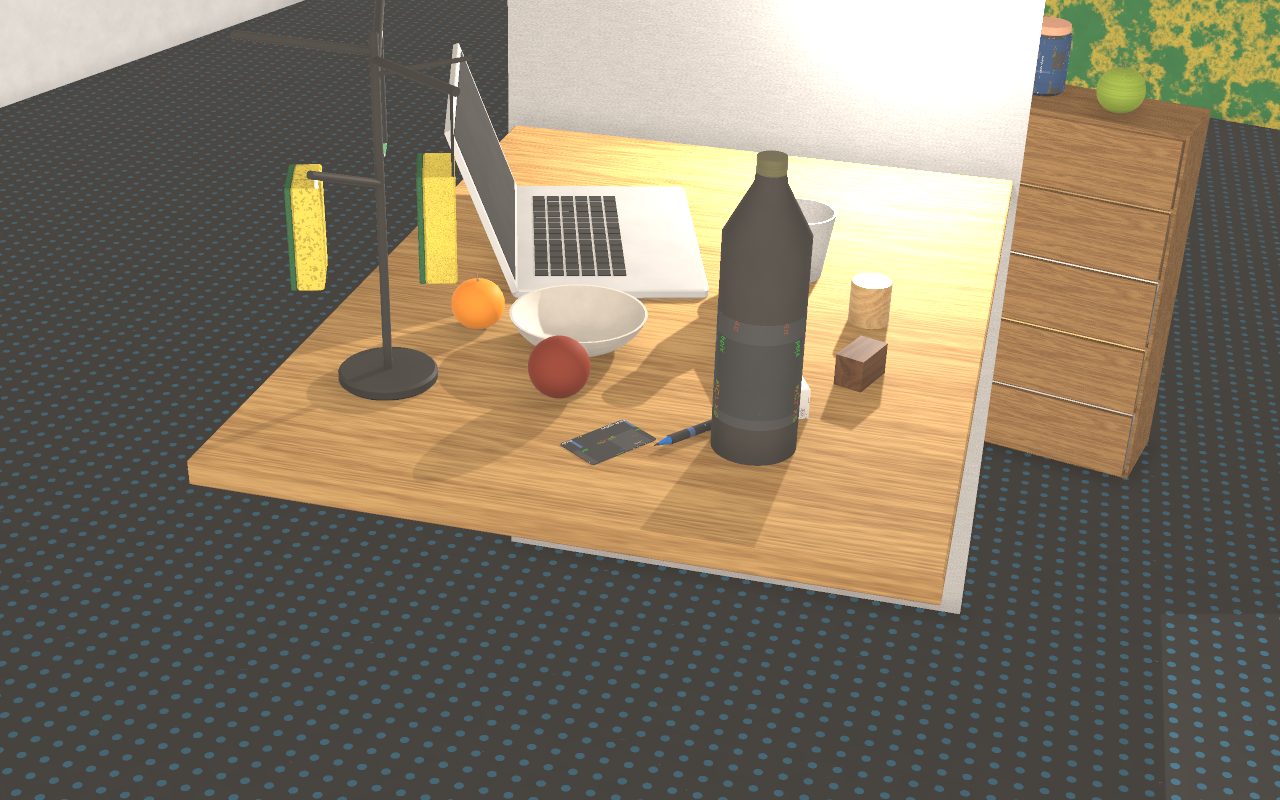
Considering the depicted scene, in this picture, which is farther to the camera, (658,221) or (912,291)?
(658,221)

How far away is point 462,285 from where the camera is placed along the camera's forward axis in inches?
77.74

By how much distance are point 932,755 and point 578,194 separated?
954 millimetres

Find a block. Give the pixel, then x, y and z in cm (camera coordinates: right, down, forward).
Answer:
(860, 363), at (23.8, -3.9, 186.7)

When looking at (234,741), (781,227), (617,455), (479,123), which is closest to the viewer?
(781,227)

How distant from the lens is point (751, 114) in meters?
2.526

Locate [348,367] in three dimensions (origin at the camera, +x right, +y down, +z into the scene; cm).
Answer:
(-31.5, -3.5, 186.9)

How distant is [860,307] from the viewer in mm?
2014

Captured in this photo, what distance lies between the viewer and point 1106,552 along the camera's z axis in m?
3.001

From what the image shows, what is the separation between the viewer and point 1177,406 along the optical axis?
137.46 inches

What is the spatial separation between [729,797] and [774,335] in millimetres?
967

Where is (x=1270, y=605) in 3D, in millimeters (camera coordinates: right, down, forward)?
(1045, 341, 2871)

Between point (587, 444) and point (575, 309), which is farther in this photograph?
point (575, 309)

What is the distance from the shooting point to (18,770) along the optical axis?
2421mm

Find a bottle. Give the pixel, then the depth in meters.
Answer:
[761, 320], 1.659 meters

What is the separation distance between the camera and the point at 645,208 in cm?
230.8

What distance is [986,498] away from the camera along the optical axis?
3151 mm

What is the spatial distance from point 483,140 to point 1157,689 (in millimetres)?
1342

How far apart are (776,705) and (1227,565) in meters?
0.905
